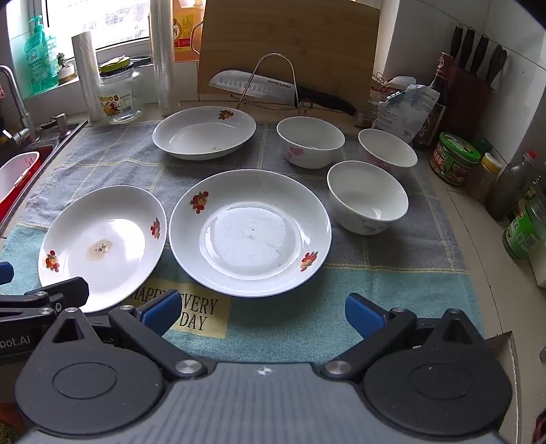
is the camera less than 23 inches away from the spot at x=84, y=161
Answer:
yes
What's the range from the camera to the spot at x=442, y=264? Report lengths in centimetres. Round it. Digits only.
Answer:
30
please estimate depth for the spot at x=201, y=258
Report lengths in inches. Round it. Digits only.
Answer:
11
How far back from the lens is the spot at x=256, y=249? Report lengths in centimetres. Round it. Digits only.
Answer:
29
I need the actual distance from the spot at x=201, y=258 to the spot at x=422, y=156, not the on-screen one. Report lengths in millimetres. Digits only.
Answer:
519
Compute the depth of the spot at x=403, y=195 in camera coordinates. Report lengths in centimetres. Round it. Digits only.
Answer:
30
